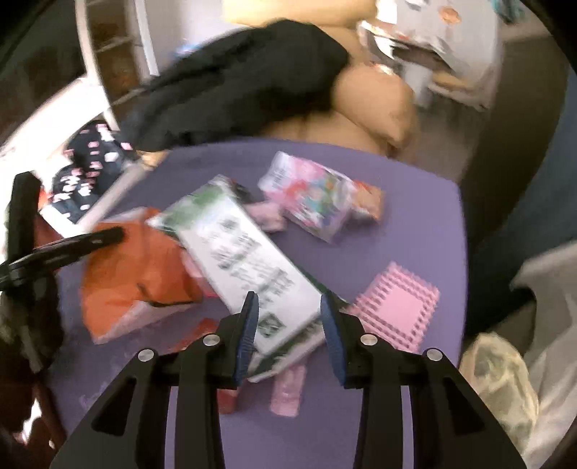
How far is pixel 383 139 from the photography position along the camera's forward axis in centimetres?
37.5

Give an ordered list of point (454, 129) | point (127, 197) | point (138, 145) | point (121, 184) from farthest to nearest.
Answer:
point (454, 129), point (121, 184), point (138, 145), point (127, 197)

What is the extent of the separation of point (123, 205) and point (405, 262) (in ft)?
1.40

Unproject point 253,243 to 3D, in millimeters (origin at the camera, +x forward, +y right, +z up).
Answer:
(151, -24, 0)

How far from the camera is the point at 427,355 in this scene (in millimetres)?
62

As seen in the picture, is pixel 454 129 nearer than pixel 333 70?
No

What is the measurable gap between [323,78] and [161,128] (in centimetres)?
39.3

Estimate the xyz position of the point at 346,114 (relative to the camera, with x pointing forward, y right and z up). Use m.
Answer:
(0.438, 0.133, 0.294)

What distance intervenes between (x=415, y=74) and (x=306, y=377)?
9.026 feet

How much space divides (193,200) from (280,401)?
17.2 cm

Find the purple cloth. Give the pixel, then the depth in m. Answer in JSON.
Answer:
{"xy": [396, 223], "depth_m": 0.226}

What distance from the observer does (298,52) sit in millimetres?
416

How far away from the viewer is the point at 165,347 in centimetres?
16.2

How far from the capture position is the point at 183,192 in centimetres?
30.0

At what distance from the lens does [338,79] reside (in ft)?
1.48

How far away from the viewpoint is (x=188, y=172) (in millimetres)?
334

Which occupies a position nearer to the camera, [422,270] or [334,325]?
[334,325]

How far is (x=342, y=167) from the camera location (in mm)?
294
